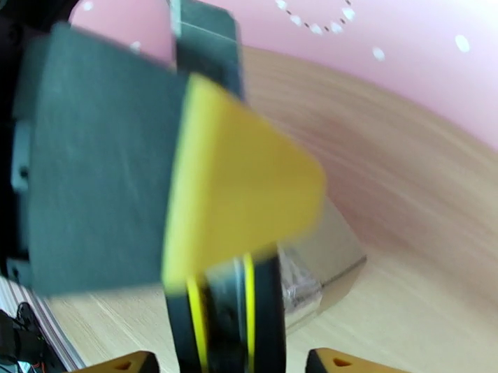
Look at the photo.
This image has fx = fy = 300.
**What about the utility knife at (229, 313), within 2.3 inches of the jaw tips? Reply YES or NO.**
YES

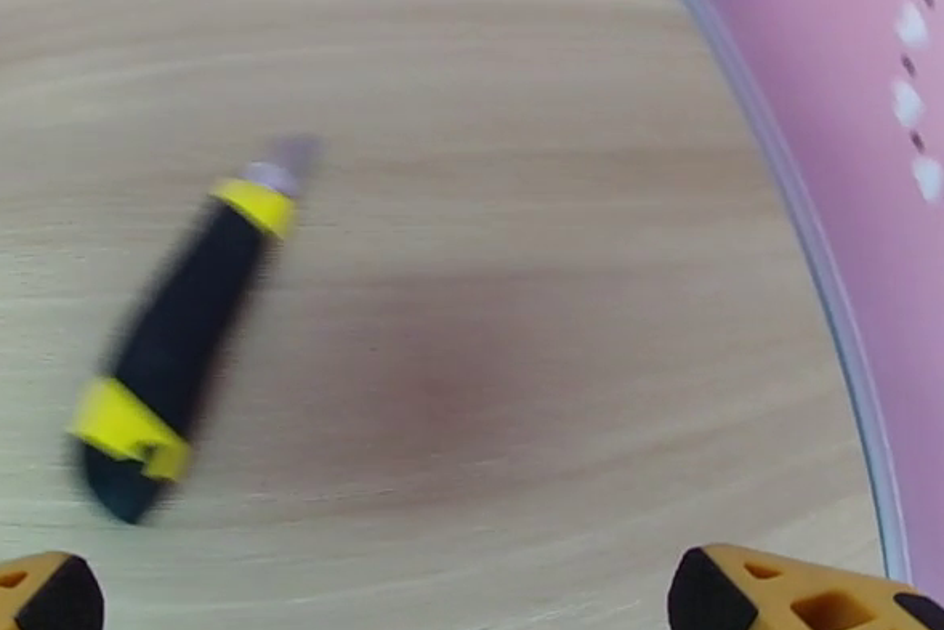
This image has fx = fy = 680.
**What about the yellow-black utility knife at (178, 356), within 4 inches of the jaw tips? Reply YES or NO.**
NO

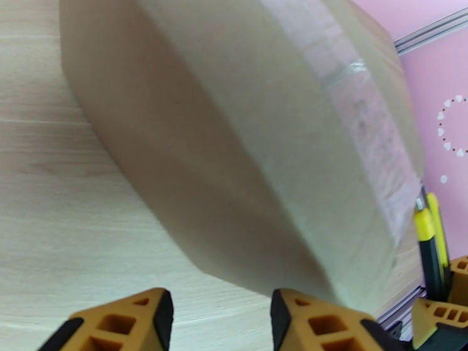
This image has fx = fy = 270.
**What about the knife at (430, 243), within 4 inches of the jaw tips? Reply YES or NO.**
NO

